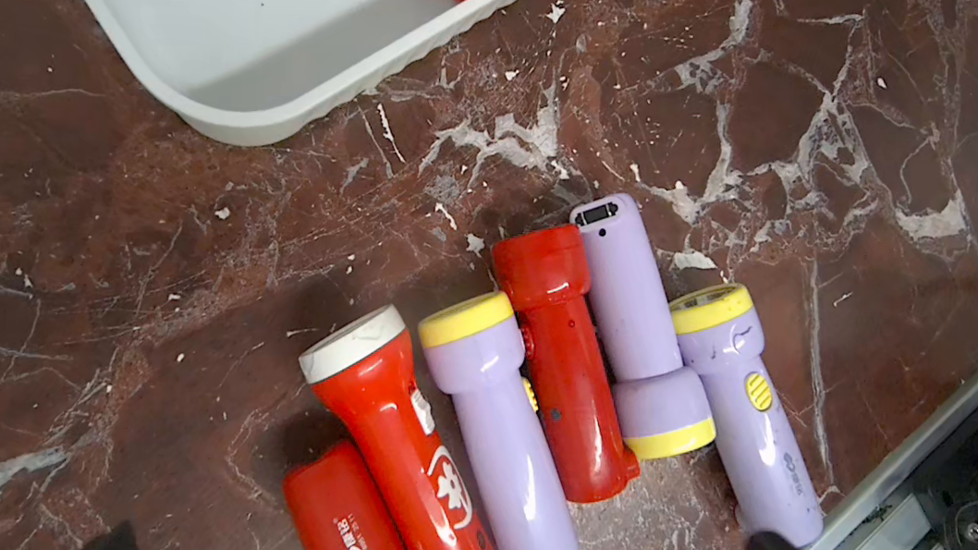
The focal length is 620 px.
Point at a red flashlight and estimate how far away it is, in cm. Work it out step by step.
Position in the image: (542, 263)
Edges: (532, 376), (602, 356)
Size in pixels = sqrt((602 - 532)^2 + (376 - 356)^2) = 73 px
Actual size: about 3.5 cm
Distance from the camera = focal length * actual size / size in pixels = 620 * 3.5 / 73 = 29.7 cm
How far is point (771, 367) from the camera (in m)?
0.360
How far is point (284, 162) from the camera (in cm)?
31.1
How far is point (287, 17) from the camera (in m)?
0.323
